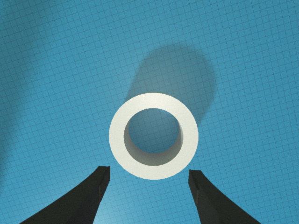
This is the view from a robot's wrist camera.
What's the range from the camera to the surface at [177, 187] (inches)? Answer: 12.2 inches
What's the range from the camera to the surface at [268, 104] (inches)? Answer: 11.3 inches
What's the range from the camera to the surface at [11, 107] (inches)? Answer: 11.9 inches
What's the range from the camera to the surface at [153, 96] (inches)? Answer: 9.6 inches
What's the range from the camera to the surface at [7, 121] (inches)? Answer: 12.0 inches
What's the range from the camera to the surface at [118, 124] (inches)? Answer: 9.9 inches
